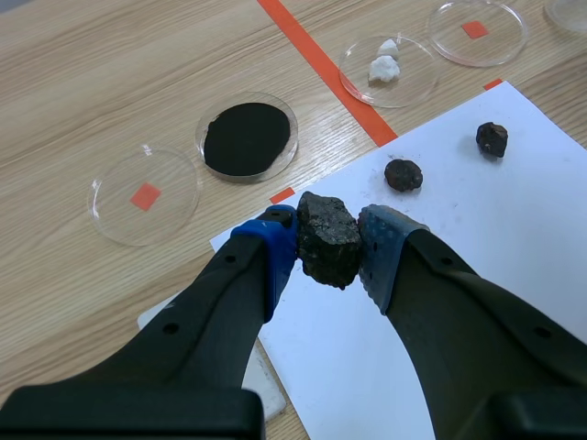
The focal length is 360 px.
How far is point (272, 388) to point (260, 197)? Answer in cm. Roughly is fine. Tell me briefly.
The direct distance between point (272, 388) and point (260, 197) works out to 14 cm.
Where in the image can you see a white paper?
(477, 238)
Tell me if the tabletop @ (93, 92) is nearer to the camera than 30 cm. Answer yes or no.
no
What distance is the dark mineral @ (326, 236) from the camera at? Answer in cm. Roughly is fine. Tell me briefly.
The camera sees the dark mineral @ (326, 236) at a depth of 13 cm.
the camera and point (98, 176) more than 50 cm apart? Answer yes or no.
no
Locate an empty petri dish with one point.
(145, 194)
